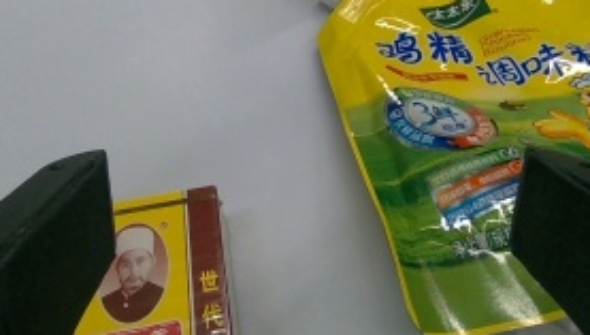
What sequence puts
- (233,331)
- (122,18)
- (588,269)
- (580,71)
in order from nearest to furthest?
1. (588,269)
2. (233,331)
3. (580,71)
4. (122,18)

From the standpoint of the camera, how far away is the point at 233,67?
23.0 cm

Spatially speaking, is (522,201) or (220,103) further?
(220,103)

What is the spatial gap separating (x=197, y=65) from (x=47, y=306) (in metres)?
0.18

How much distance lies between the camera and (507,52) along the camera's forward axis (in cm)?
21.6

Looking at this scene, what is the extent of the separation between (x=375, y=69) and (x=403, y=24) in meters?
0.04

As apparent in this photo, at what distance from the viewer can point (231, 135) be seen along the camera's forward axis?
205mm

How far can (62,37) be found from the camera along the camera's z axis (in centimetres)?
24.9

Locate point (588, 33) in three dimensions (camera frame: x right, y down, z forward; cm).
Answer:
(13.6, -6.3, 22.0)

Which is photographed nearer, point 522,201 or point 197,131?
point 522,201

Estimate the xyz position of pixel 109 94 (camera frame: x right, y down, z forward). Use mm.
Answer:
(-92, -36, 222)

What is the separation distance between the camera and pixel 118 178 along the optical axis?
0.19 m

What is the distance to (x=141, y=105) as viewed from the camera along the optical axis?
217 millimetres

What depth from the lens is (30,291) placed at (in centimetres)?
6.5

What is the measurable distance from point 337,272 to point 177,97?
0.372 ft

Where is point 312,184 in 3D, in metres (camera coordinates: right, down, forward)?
(0.006, 0.007, 0.189)

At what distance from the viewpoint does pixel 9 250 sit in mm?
60

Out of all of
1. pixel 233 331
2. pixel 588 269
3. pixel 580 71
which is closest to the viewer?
pixel 588 269

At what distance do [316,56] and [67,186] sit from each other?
174mm

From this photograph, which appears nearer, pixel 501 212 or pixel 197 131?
pixel 501 212

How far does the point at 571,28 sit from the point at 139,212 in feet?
0.69

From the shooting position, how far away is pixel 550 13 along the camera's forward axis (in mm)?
228

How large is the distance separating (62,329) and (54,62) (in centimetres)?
20.4
